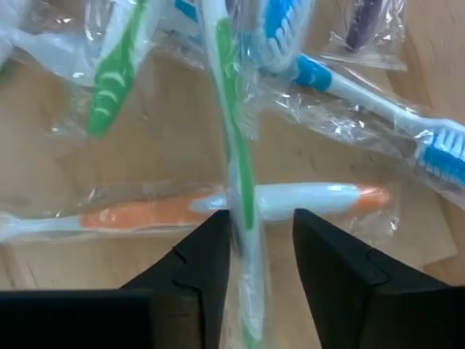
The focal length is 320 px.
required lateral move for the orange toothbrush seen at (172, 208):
left
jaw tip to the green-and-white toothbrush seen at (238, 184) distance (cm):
2
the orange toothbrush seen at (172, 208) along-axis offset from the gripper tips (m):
0.01
